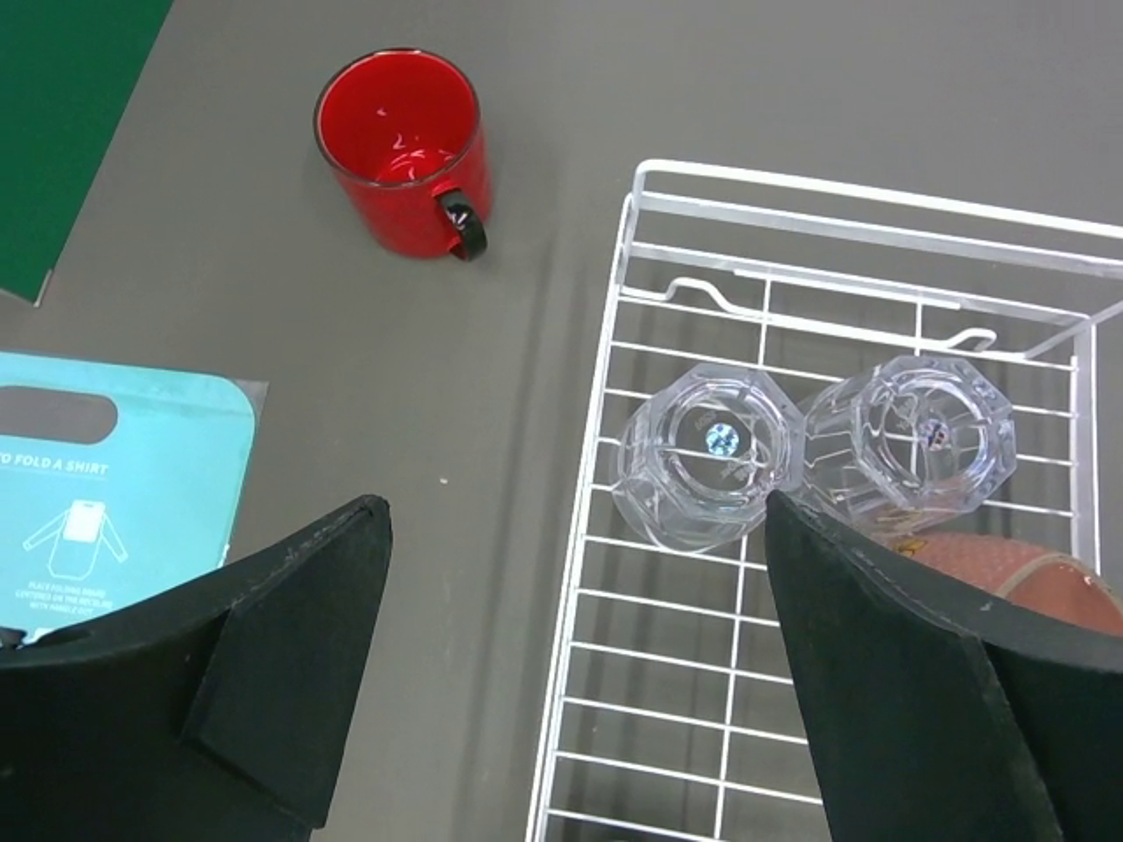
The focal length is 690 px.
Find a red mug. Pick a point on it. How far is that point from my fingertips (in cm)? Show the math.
Where the fingertips would meet: pixel (574, 510), depth ~ 14.9 cm
Red mug: pixel (399, 156), depth ~ 43.6 cm
Forward = object depth - fingertip depth = 43.6 - 14.9 = 28.7 cm
Right of the fingertips ~ -11.1 cm
Down from the fingertips ~ -18.9 cm
Total distance = sqrt(forward**2 + right**2 + down**2) = sqrt(28.7**2 + (-11.1)**2 + (-18.9)**2) = 36.1 cm
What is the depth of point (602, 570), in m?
0.383
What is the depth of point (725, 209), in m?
0.327
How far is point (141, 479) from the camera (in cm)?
39.7
